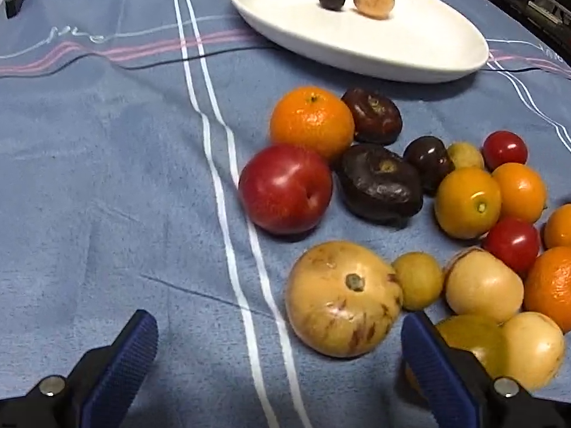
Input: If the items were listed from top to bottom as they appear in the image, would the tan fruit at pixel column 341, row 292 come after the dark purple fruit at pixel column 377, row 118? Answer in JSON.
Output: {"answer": "yes"}
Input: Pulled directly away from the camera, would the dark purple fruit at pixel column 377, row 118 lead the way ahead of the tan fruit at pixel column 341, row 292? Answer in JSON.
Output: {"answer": "yes"}
